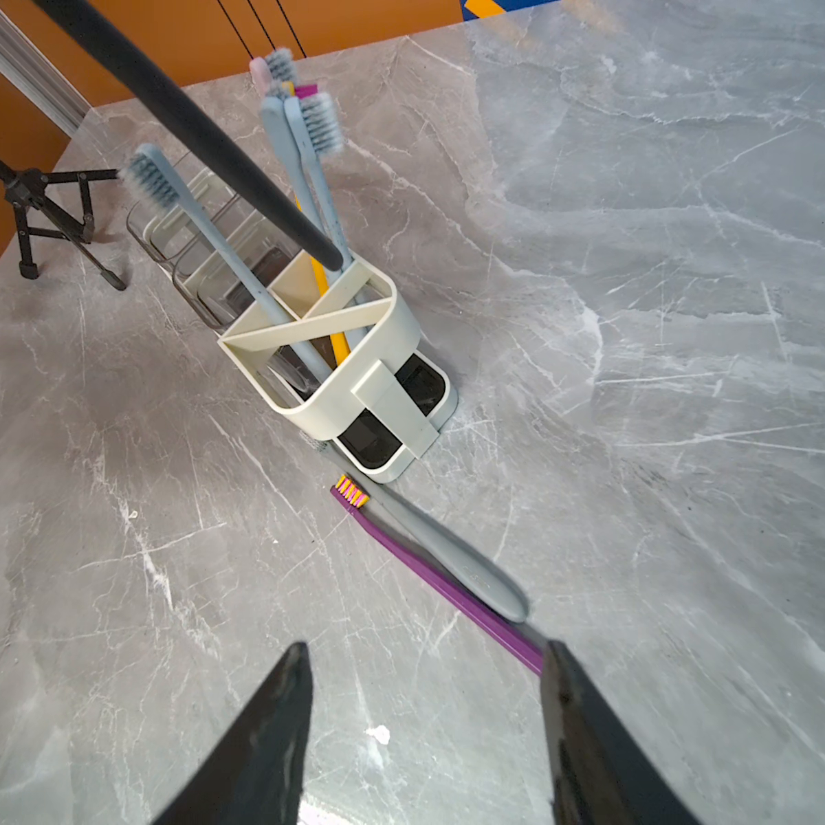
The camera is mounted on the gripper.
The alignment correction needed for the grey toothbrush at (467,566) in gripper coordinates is 22 mm right and 110 mm down.
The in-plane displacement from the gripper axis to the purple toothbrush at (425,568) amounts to 2 mm left and 112 mm down.
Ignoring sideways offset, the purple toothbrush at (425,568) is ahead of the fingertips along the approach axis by 138 mm.
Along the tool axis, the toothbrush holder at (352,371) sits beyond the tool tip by 146 mm.
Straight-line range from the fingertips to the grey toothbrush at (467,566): 177 mm.
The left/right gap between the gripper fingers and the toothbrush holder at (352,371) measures 38 mm left.
